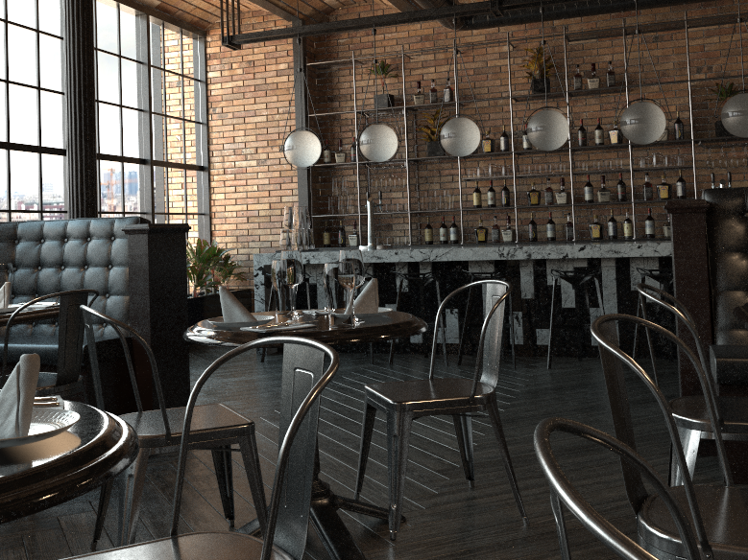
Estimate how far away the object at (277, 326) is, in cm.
278.7
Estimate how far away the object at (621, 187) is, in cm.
850.2
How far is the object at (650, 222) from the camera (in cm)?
839.7
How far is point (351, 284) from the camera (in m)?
2.85
